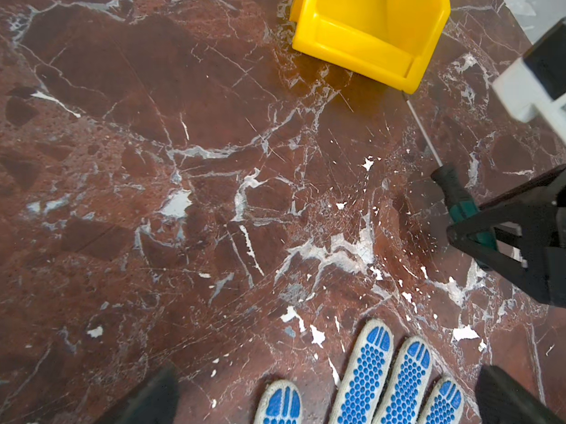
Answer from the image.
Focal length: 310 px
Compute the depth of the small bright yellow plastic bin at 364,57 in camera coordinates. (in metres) 0.250 metres, roughly.
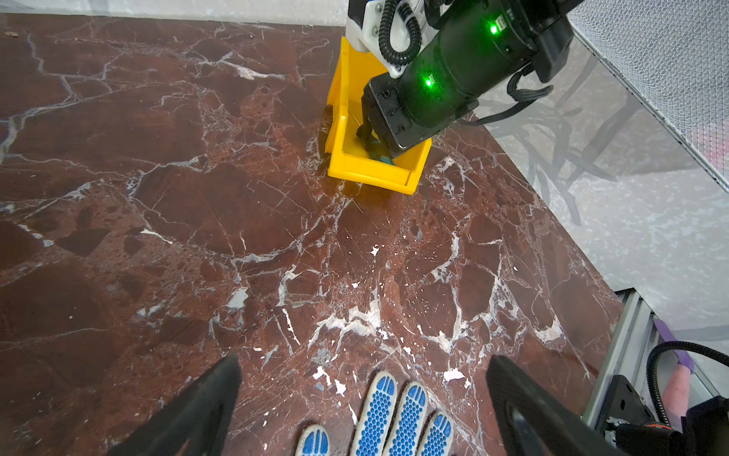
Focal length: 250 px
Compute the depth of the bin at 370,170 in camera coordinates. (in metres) 0.308 metres, roughly.
